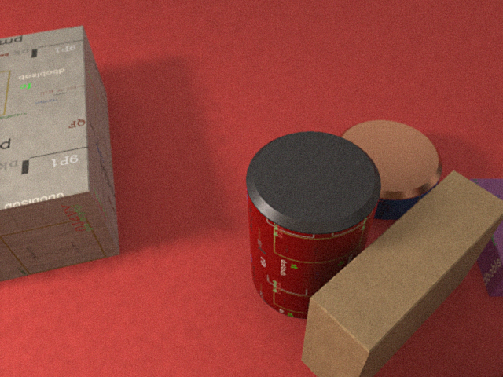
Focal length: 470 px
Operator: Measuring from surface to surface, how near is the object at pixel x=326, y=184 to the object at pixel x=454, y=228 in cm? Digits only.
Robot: 0.7
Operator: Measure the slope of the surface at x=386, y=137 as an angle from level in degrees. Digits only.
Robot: 0
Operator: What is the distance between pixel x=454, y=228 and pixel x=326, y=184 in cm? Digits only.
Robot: 7.5
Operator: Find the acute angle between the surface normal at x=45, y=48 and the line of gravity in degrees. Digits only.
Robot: 0
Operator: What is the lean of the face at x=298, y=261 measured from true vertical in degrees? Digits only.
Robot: 0
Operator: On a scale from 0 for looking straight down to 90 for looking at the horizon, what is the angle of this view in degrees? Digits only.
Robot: 40
